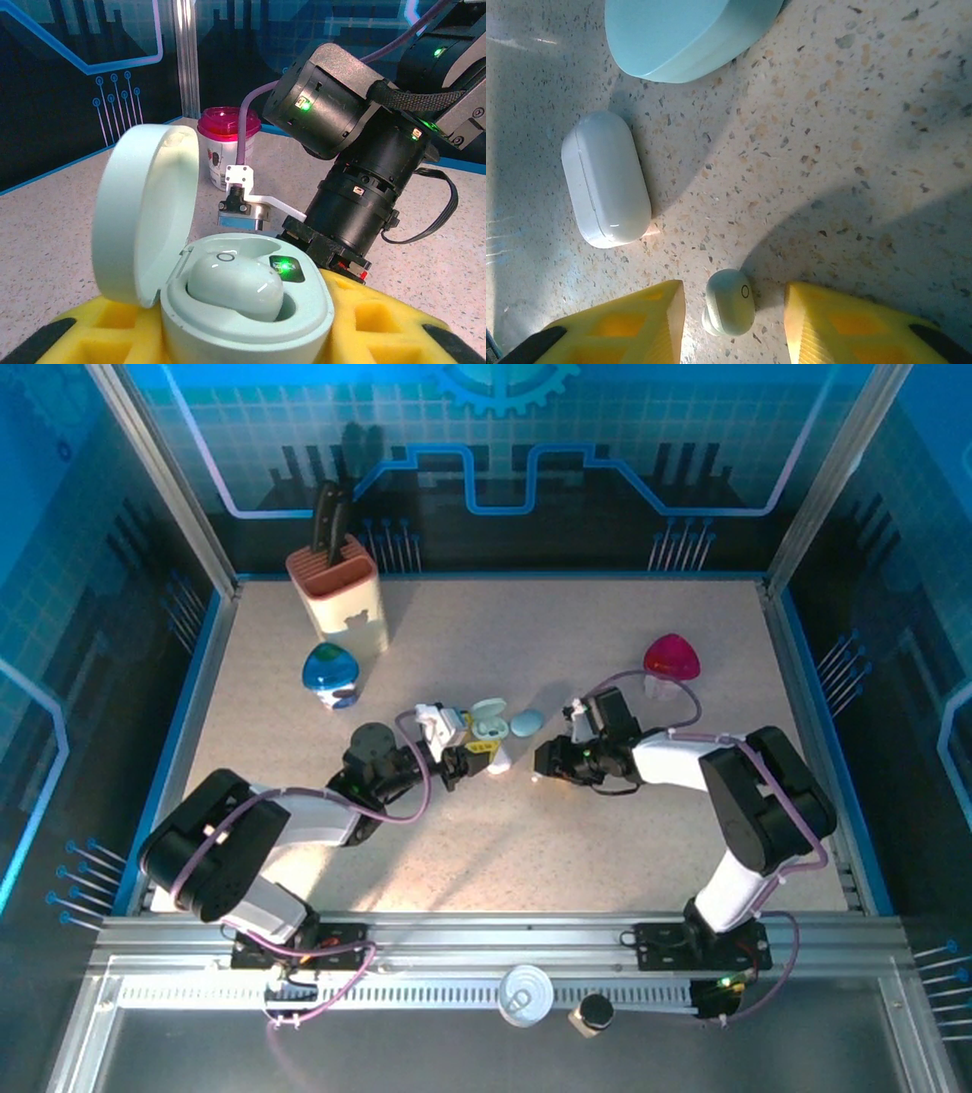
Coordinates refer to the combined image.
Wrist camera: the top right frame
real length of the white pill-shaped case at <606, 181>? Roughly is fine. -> 0.06 metres
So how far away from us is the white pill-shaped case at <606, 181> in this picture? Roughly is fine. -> 0.12 metres
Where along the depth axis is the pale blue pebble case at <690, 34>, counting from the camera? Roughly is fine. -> 0.07 metres
